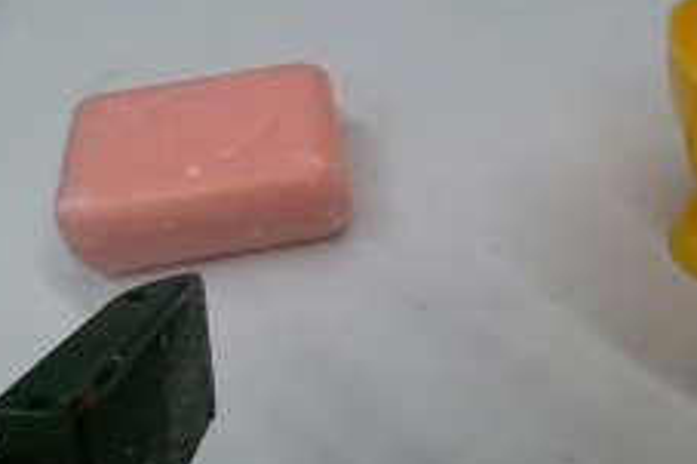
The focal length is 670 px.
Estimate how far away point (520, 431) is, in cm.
15.9
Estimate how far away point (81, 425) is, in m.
0.065
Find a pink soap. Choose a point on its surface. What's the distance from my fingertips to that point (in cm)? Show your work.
Where the fingertips would meet: at (466, 324), depth ~ 11.2 cm
Pink soap: at (204, 170), depth ~ 17.5 cm
Ahead = object depth - fingertip depth = 17.5 - 11.2 = 6.3 cm
Right of the fingertips ~ -6.4 cm
Down from the fingertips ~ -3.7 cm
Total distance = sqrt(ahead**2 + right**2 + down**2) = sqrt(6.3**2 + (-6.4)**2 + (-3.7)**2) = 9.7 cm
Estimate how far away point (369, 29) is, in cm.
25.2
